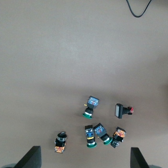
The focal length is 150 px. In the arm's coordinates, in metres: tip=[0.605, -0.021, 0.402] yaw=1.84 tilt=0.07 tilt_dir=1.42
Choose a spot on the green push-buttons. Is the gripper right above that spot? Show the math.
Green push-buttons: pixel (96, 134)
Going straight down, the gripper lands at: (86, 95)
Error right in the picture: about 0.035 m
Error up in the picture: about -0.141 m
Picture right, in the arm's axes = (cos(yaw), sin(yaw)) = (cos(1.84), sin(1.84)) = (-0.266, 0.964)
Picture up, in the arm's axes = (-sin(yaw), cos(yaw)) = (-0.964, -0.266)
Move = error right * picture right + error up * picture up = 0.035 * (-0.266, 0.964) + (-0.141) * (-0.964, -0.266) = (0.127, 0.071) m
Goal = tip + move = (0.605, -0.021) + (0.127, 0.071) = (0.732, 0.050) m
Length of the move = sqrt(0.127^2 + 0.071^2) = 0.145 m
Lined up (within 0.02 m)? 0.145 >= 0.02, so no
